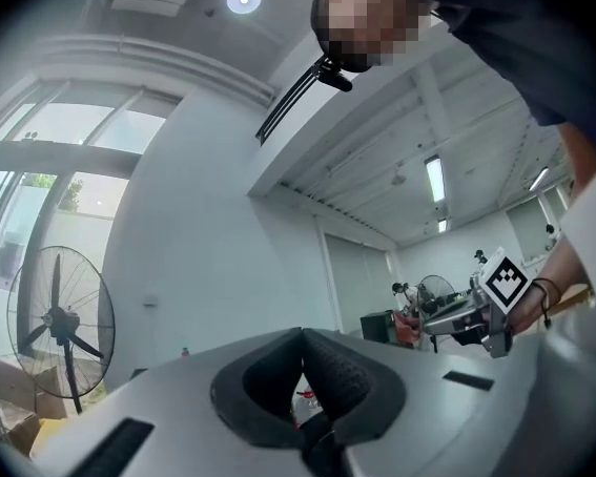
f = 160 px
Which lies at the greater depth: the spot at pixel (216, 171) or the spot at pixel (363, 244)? The spot at pixel (363, 244)
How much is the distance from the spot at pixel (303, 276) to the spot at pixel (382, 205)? 2.20 metres
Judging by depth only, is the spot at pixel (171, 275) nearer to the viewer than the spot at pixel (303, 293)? Yes
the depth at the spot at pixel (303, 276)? 1.91 metres
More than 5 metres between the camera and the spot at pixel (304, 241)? No
